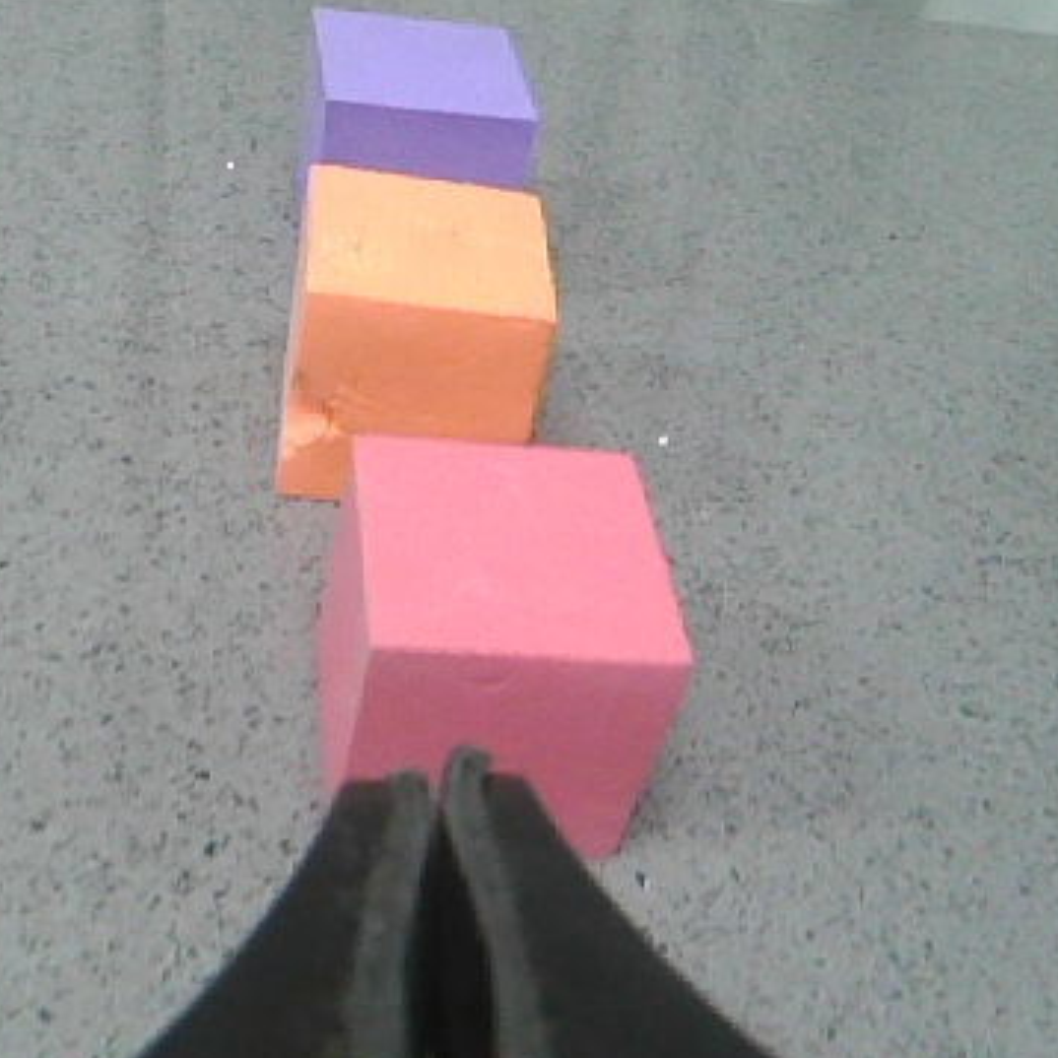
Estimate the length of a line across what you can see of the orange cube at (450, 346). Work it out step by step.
Physical span: about 5.9 cm
Opposite edges: (293, 327), (548, 359)
Apparent span = sqrt((548 - 293)^2 + (359 - 327)^2) = 257 px
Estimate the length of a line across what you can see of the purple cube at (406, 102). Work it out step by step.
Physical span: about 6.4 cm
Opposite edges: (309, 93), (536, 115)
Apparent span = sqrt((536 - 309)^2 + (115 - 93)^2) = 228 px
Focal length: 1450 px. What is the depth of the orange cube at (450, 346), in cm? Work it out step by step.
Depth = focal length * physical span / apparent span = 1450 * 5.9 / 257 = 33.3 cm
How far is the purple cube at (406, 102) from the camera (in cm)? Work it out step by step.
Depth = focal length * physical span / apparent span = 1450 * 6.4 / 228 = 40.7 cm
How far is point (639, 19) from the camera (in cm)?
63.3
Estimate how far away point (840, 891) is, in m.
0.30
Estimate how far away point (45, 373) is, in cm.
38.5
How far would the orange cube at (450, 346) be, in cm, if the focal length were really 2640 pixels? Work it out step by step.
Depth = focal length * physical span / apparent span = 2640 * 5.9 / 257 = 60.6 cm
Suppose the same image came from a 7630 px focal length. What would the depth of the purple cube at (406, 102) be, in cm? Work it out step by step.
Depth = focal length * physical span / apparent span = 7630 * 6.4 / 228 = 214.2 cm
